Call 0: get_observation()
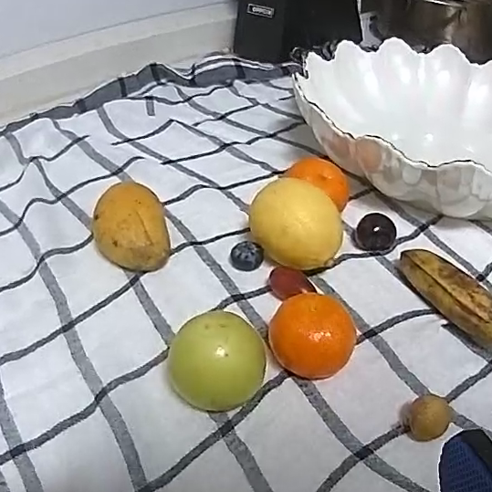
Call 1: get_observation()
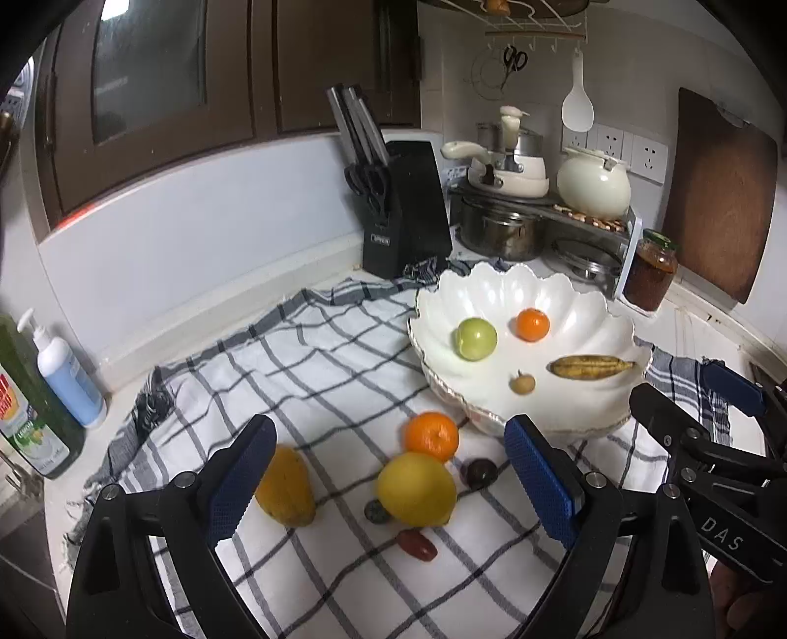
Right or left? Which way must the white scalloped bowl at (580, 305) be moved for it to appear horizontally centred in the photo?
left
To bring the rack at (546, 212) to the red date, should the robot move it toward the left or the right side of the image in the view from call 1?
left
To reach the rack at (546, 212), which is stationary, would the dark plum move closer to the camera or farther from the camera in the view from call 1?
farther
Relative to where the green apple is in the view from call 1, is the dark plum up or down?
down
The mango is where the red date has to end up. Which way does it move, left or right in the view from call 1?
left
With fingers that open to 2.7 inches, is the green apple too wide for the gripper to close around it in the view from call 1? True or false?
False.
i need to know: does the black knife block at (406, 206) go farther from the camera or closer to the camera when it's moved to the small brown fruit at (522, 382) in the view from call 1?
closer
